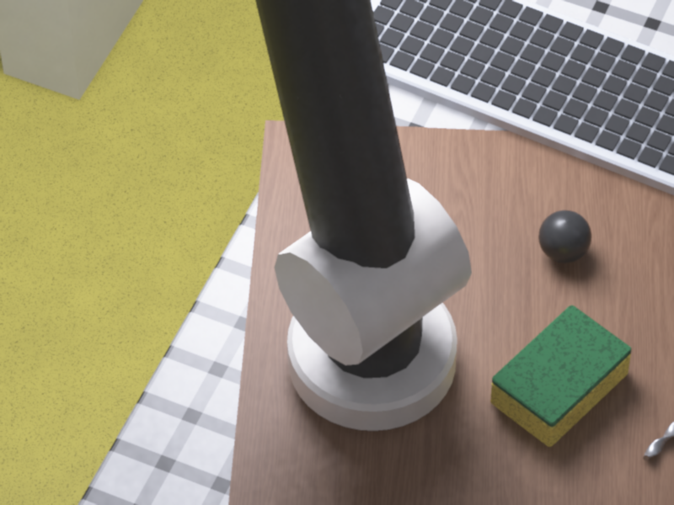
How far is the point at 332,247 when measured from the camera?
6.598ft

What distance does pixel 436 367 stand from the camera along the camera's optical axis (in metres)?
2.125

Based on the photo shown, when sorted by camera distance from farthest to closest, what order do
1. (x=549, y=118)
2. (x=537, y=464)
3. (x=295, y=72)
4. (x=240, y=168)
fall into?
(x=240, y=168), (x=549, y=118), (x=537, y=464), (x=295, y=72)

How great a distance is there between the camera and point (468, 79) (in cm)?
231.9

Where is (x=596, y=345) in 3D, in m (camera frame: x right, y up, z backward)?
(0.201, -0.072, -2.136)

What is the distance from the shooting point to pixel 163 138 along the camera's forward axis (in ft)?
11.098

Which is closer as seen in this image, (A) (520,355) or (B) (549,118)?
(A) (520,355)

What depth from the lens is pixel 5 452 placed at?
3.116 m

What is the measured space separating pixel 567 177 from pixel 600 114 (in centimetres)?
6.3

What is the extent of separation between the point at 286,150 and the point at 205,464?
0.312 m

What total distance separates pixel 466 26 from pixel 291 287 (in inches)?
15.35

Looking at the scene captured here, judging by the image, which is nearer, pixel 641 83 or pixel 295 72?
pixel 295 72

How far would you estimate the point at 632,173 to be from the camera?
2270 millimetres

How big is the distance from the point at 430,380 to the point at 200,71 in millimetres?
1388

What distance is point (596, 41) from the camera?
2.343m

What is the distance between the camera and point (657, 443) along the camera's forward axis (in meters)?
2.115

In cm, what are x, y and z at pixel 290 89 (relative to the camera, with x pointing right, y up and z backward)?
(-3.2, 11.3, -191.4)
